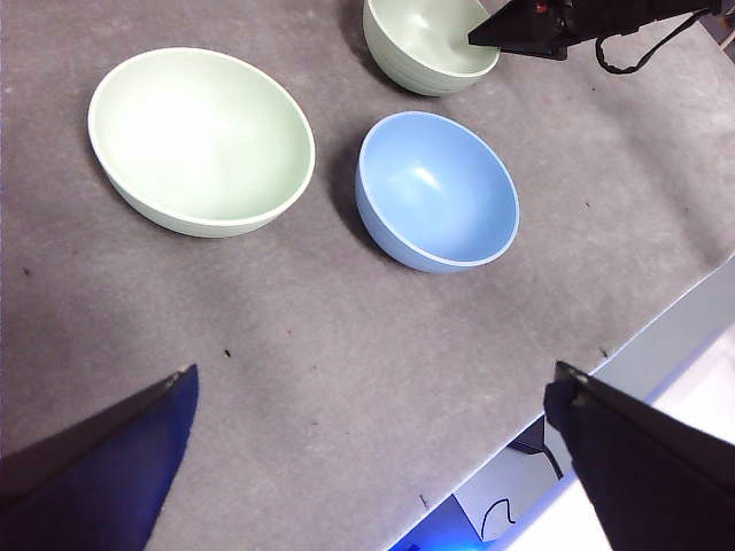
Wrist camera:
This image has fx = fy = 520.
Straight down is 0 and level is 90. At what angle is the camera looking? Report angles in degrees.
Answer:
Approx. 34 deg
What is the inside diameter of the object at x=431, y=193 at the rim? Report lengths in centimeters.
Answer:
Approx. 13.0cm
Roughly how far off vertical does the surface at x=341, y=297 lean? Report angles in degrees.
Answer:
Approx. 90 deg
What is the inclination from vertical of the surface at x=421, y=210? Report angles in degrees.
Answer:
Approx. 85 deg
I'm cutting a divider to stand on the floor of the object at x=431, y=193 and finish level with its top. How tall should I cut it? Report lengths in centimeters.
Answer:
Approx. 4.9cm
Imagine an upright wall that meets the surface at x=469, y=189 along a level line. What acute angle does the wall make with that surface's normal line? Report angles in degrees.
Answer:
Approx. 53 deg
